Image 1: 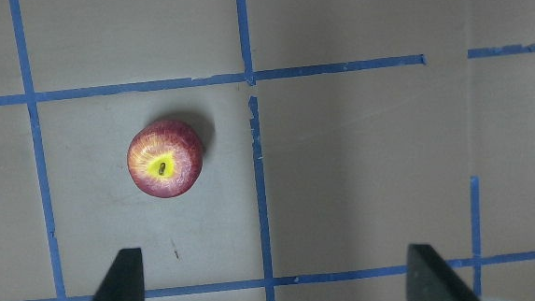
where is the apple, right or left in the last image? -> Left
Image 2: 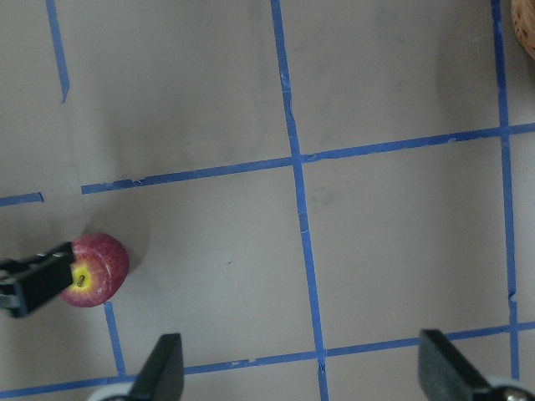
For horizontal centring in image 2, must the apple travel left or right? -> Right
